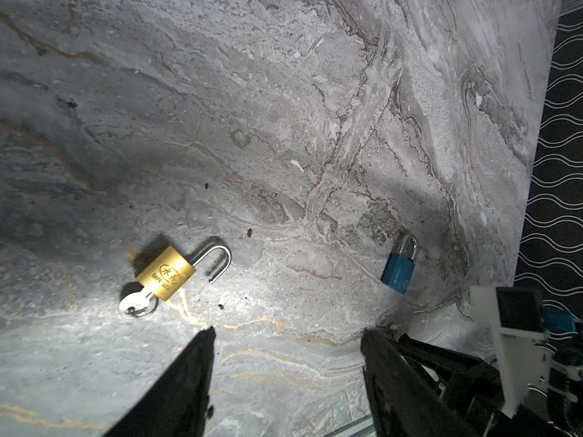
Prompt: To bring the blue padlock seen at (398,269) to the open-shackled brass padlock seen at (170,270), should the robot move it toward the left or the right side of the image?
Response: Left.

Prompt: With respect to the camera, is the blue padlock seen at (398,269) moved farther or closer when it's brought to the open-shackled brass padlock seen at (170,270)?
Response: Closer.

